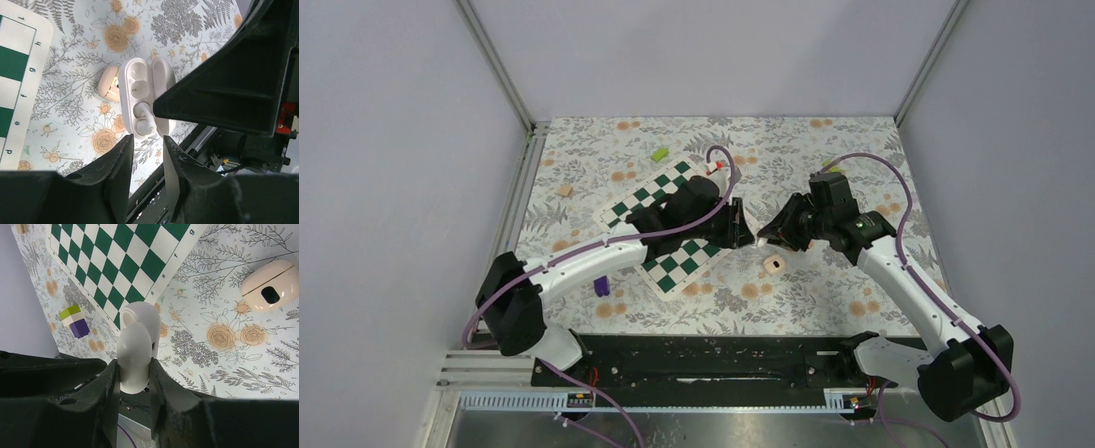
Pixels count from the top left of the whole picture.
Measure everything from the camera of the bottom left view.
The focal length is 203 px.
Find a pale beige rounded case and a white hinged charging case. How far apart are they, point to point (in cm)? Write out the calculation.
Pale beige rounded case: at (262, 277), depth ≈ 20.4 cm
White hinged charging case: at (136, 340), depth ≈ 11.9 cm
Difference across the image ≈ 14.4 cm
Depth difference = 20.4 - 11.9 = 8.5 cm
Total distance = √(difference across the image² + depth difference²) = √(14.4² + 8.5²) = 16.7 cm
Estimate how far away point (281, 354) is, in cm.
24.2
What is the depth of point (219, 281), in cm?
25.6
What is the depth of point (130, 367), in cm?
12.8
